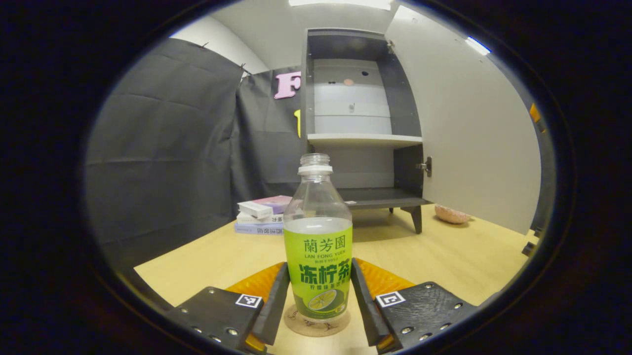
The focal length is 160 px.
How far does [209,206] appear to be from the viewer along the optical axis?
32.63 inches

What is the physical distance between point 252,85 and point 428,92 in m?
1.441

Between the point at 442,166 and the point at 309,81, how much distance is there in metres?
0.544

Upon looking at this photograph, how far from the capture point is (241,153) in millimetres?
1067

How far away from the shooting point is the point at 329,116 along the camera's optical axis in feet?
2.222

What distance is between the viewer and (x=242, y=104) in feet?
3.510

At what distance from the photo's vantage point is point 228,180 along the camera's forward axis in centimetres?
102.3

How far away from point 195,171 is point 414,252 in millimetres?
1124

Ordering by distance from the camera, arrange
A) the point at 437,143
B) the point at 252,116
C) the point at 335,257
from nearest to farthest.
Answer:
the point at 335,257, the point at 437,143, the point at 252,116

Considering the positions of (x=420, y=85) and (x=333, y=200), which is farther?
(x=420, y=85)

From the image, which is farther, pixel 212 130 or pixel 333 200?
pixel 212 130

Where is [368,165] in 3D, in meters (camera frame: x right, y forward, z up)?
(0.231, 0.676, 0.071)

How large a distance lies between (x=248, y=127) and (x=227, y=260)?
1046 mm

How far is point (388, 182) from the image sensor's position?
2.231 feet

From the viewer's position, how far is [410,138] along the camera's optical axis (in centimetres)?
39.8

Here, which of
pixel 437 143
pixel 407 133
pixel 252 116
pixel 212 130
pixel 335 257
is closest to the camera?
pixel 335 257

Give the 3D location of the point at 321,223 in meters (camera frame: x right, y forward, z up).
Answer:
(0.004, 0.104, -0.035)

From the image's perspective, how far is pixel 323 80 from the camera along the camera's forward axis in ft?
2.188

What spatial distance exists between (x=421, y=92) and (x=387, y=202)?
0.412 metres

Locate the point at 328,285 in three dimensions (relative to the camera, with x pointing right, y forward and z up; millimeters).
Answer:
(9, 95, -92)

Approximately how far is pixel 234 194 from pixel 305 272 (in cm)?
113.1

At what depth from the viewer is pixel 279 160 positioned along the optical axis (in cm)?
104.3

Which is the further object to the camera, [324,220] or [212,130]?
[212,130]
